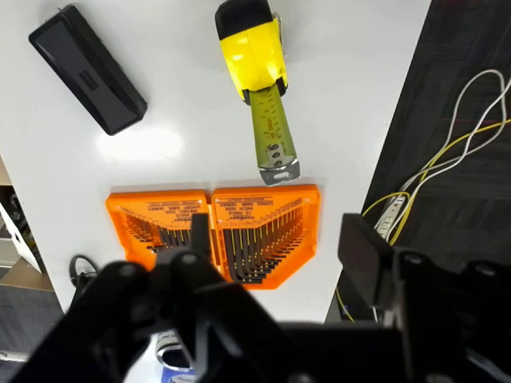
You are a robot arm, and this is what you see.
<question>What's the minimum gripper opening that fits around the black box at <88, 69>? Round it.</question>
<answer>approx. 0.05 meters</answer>
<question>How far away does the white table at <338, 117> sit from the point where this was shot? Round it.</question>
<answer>approx. 0.41 meters</answer>
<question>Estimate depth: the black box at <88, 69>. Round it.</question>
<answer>approx. 0.37 meters</answer>
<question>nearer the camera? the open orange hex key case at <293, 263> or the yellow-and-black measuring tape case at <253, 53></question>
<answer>the yellow-and-black measuring tape case</answer>
